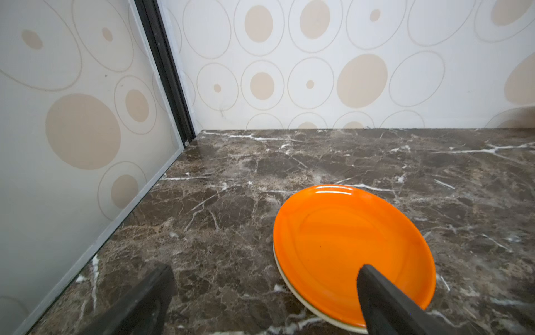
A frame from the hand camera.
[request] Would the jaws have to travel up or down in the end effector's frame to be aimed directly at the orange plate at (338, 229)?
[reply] down
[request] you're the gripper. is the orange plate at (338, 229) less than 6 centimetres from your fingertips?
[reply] no
